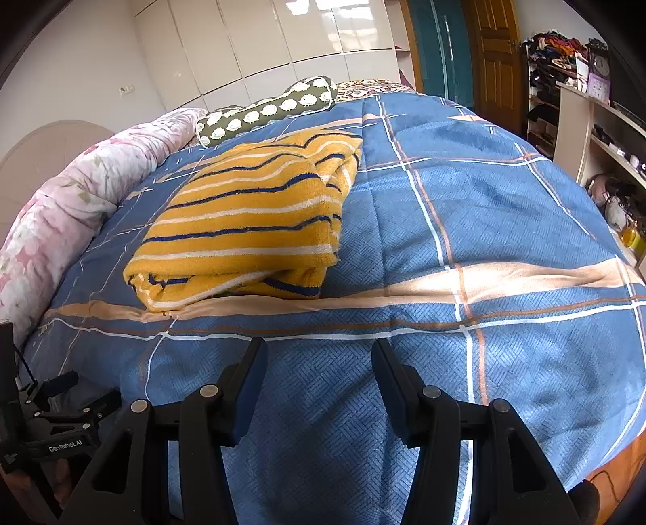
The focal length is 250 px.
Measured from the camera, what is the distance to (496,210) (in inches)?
6.70

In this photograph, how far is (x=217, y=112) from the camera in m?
0.55

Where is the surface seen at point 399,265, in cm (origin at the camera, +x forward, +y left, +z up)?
(16.2, -5.6, 0.7)

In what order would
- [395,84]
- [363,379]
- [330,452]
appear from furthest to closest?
[395,84] > [363,379] > [330,452]

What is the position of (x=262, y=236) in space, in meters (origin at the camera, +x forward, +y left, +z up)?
(0.155, 0.036, 0.025)

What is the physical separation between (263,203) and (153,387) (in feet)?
0.53

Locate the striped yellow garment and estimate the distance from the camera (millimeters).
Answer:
(250, 226), 161 millimeters

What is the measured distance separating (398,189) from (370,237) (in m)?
0.07

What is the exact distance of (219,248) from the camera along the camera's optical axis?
15.9 cm

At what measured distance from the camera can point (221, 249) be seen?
0.517ft

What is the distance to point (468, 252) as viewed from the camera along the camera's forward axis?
15.1 cm

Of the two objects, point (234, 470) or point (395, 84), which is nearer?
point (234, 470)

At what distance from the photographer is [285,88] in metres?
1.64

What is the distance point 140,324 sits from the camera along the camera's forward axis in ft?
0.62

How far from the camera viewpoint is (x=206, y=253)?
159 mm

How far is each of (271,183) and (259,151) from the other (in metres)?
0.07

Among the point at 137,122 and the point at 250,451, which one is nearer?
the point at 250,451

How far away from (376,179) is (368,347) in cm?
18.8
